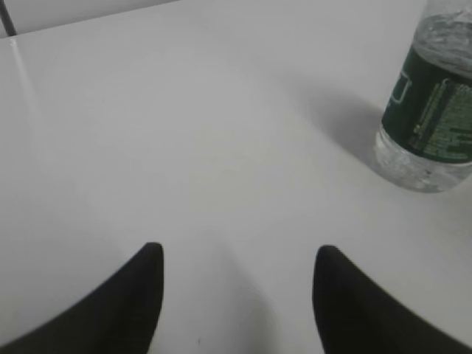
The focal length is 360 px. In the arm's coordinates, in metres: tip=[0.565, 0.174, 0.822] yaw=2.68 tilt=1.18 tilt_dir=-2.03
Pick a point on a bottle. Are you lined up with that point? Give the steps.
Bottle: pixel (431, 110)
Where the gripper would land if lowered vertically: (242, 328)
Offset right in the image ~ 0.097 m
Offset up in the image ~ 0.091 m
Image right, in the arm's axes = (cos(yaw), sin(yaw)) = (cos(2.68), sin(2.68)) = (-0.895, 0.445)
Image up, in the arm's axes = (-sin(yaw), cos(yaw)) = (-0.445, -0.895)
Move = offset right * image right + offset up * image up = 0.097 * (-0.895, 0.445) + 0.091 * (-0.445, -0.895) = (-0.127, -0.038) m
New position = tip + move = (0.565, 0.174) + (-0.127, -0.038) = (0.438, 0.136) m
Distance to move = sqrt((-0.127)**2 + (-0.038)**2) = 0.133 m
Lined up (within 0.02 m)? 0.133 >= 0.02, so no
